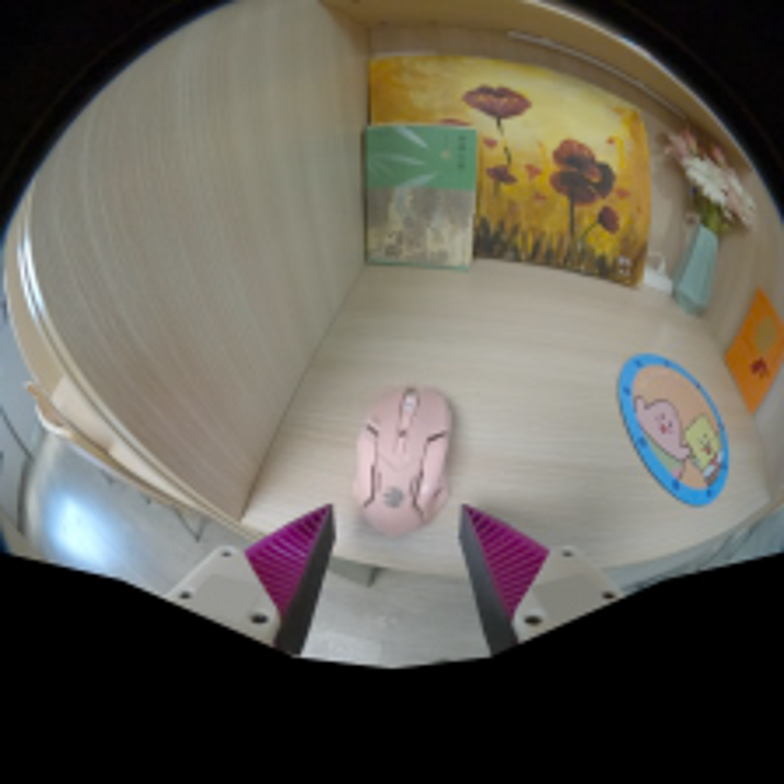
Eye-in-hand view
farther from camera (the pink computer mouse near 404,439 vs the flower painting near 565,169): the flower painting
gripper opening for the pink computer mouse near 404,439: 5.7 centimetres
